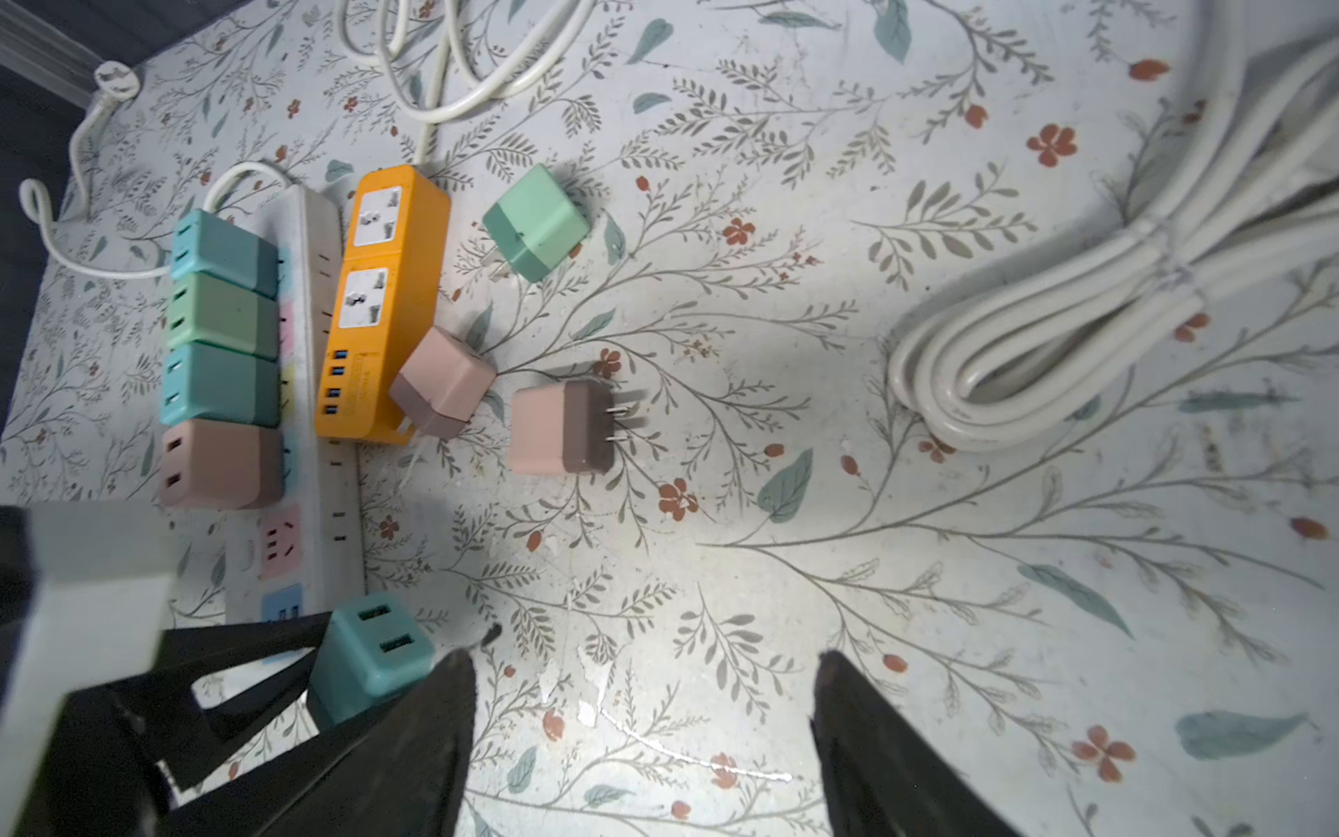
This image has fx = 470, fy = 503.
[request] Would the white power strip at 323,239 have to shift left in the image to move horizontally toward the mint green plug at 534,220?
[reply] no
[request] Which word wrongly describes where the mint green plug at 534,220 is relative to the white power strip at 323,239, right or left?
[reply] left
